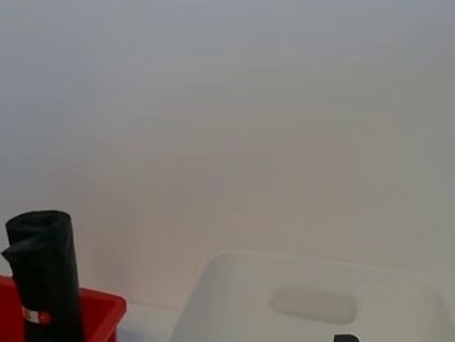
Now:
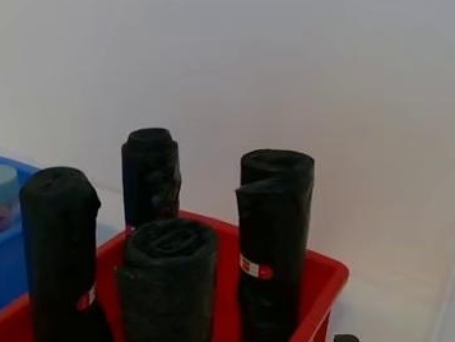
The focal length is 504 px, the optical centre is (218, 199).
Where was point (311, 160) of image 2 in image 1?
[68, 216]
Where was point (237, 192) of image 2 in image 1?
[4, 253]
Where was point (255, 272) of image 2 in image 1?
[35, 318]
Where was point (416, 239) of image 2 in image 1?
[189, 265]
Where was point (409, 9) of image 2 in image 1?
[148, 81]
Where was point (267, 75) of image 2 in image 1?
[43, 141]
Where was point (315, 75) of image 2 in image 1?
[84, 138]
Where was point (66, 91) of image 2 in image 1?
out of view
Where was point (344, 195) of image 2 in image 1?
[127, 237]
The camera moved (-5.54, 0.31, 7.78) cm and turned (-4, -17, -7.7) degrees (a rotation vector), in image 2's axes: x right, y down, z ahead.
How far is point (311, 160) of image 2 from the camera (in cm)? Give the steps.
In image 1: (68, 216)
Lens distortion: small
Without the rotation = (68, 216) rotated by (4, 17, 7.7) degrees = (223, 171)
Disparity in x = 223 - 311 = -88 px
Pixels from centre = 223 - 218 = 5 px
Depth = (focal length * move right - pixels from centre * move ahead) / disparity = (504 * (-5.54) - 5 * 7.78) / (-88) = (-2792.16 - 38.9) / (-88) = -2831.06 / (-88) = 32.2 cm
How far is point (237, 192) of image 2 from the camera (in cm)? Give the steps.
In image 1: (4, 253)
Lens distortion: small
Without the rotation = (4, 253) rotated by (4, 17, 7.7) degrees = (163, 198)
Disparity in x = 163 - 237 = -74 px
Pixels from centre = 163 - 218 = -55 px
Depth = (focal length * move right - pixels from centre * move ahead) / disparity = (504 * (-5.54) - (-55) * 7.78) / (-74) = (-2792.16 - (-427.9)) / (-74) = -2364.26 / (-74) = 31.9 cm
